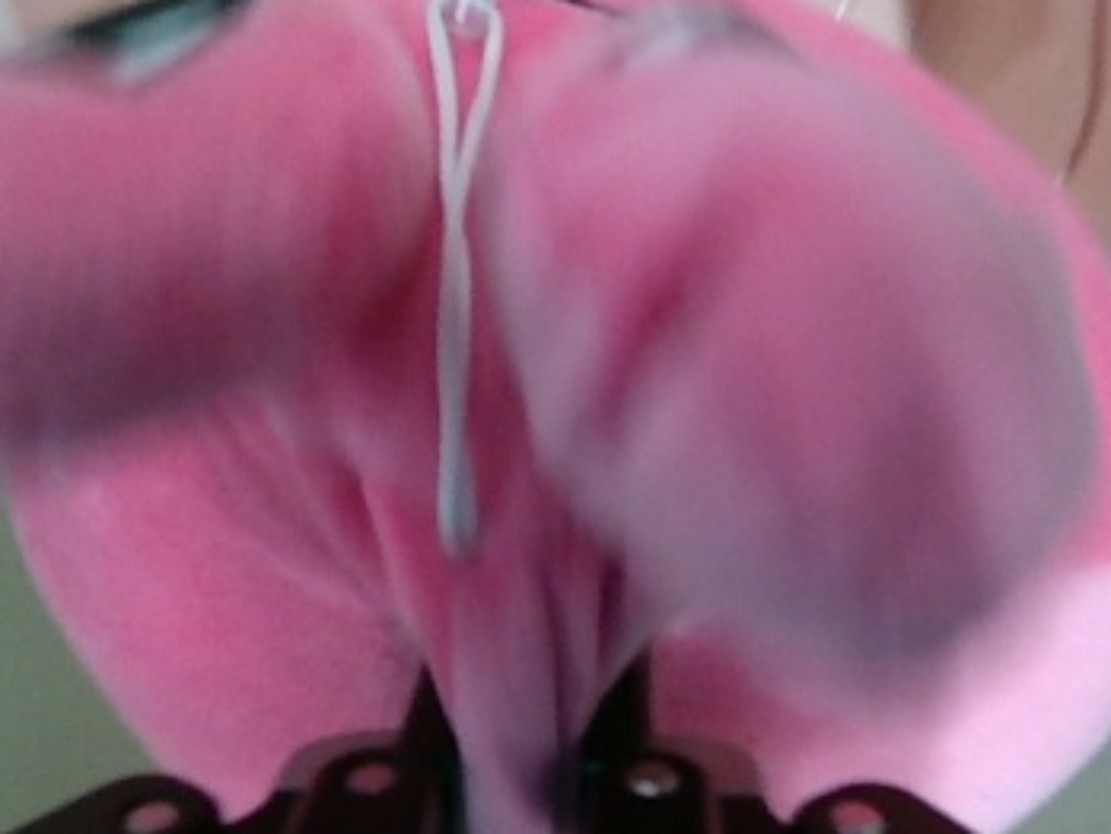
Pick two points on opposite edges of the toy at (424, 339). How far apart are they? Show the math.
Actual size: about 15.5 cm
Edge pixels: (20, 54), (1055, 784)
Size in the image = sqrt((1055 - 20)^2 + (784 - 54)^2) = 1267 px
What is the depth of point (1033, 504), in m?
0.137
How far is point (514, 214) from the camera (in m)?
0.138
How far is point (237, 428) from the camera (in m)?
0.143
